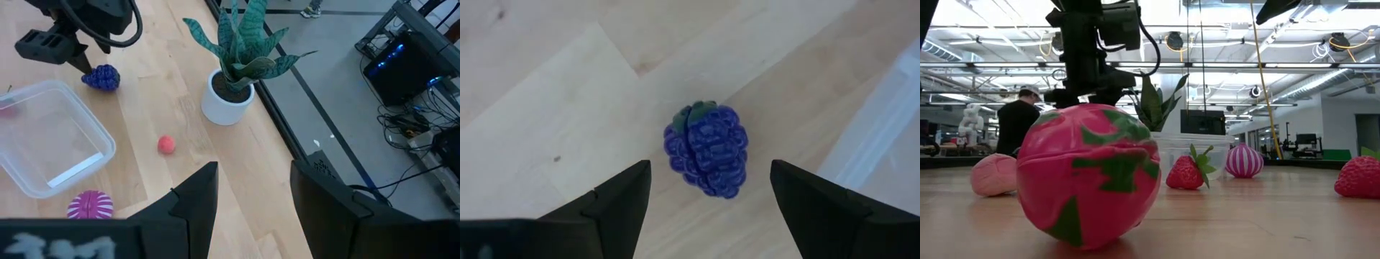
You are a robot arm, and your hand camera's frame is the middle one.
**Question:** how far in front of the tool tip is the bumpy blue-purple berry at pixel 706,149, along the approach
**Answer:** 14 millimeters

